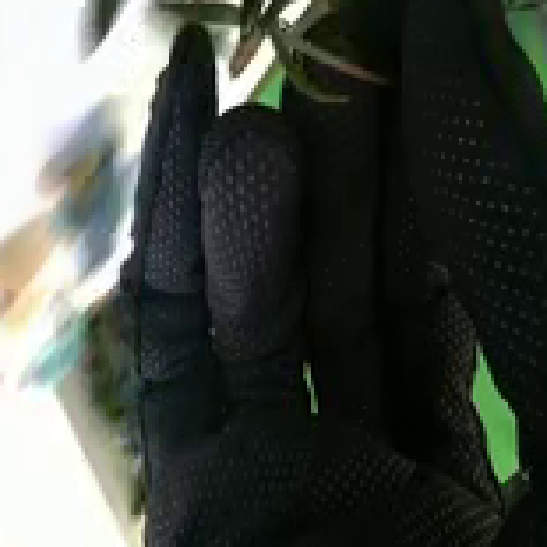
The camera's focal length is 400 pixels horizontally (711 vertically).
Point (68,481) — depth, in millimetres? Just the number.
3139
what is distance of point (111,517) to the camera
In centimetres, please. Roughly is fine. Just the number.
310
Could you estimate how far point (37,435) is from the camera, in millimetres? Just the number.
3142
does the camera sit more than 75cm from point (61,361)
No
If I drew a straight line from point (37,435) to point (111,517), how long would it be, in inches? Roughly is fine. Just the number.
25
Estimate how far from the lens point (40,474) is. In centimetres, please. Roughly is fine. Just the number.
317
